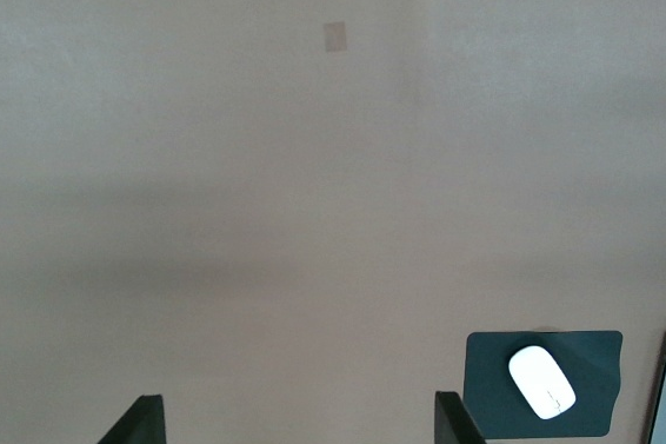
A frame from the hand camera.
- grip width for the mouse @ (x=543, y=383) (centimeters): 5.8
- the mouse @ (x=543, y=383) distance to camera (centimeters): 57.9
